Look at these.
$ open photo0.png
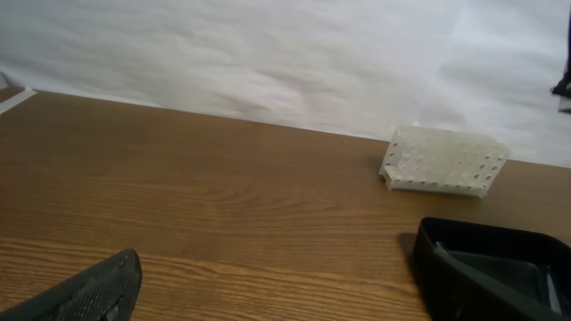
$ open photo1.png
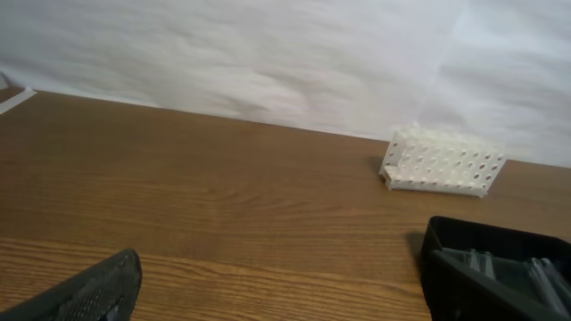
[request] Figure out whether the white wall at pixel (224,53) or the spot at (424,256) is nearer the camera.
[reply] spot at (424,256)
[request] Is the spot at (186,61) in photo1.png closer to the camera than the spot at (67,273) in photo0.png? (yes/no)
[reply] No
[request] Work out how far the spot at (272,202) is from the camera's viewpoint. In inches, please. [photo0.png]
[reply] 16.0
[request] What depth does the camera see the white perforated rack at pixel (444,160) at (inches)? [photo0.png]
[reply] 18.0
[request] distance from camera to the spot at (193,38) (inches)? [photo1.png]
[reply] 22.0
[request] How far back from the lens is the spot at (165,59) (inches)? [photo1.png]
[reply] 22.9
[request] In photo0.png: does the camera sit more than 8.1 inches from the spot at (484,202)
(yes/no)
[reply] Yes
